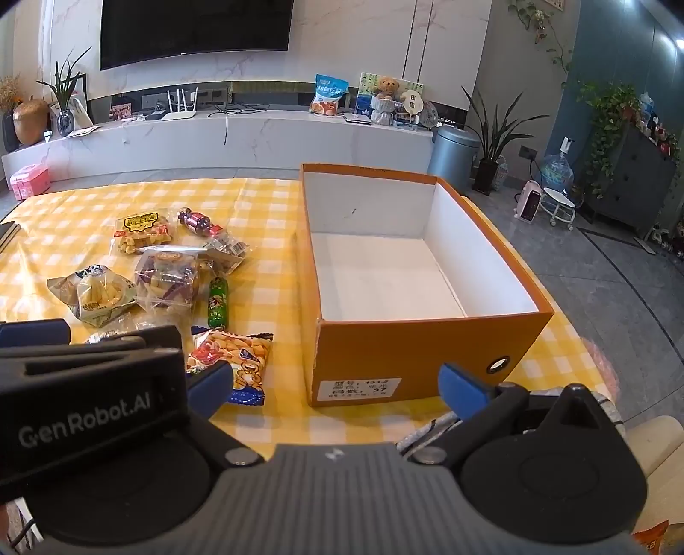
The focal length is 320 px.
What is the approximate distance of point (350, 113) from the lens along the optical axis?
5.615 feet

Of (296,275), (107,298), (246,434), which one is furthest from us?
(296,275)

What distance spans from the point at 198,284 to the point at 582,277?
1.729m

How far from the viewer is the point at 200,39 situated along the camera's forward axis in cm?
125.3

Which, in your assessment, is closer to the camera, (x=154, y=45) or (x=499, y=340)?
(x=499, y=340)

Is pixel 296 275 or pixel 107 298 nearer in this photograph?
pixel 107 298

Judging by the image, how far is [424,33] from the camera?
1.403 m

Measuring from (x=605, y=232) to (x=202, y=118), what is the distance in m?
2.958

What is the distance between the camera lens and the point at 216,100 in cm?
158.3

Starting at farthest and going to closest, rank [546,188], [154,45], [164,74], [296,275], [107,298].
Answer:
[546,188] → [164,74] → [154,45] → [296,275] → [107,298]

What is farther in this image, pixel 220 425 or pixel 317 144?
pixel 317 144

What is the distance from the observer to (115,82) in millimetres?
1370

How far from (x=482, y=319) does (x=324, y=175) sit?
300mm

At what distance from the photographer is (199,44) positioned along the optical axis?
50.00 inches

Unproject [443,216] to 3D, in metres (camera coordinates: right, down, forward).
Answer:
(0.154, -0.104, 0.443)

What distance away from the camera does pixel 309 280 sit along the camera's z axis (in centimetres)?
26.4

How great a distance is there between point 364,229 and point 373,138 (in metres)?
1.347

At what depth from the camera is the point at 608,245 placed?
173.1 centimetres

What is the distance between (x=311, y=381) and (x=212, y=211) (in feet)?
1.280

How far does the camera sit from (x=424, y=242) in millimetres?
511

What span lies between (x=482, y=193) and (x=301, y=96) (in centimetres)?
127.8

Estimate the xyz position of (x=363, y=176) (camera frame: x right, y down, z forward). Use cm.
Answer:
(3.7, -15.8, 43.6)

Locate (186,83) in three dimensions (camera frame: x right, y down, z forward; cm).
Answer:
(-90.7, -122.7, 149.4)
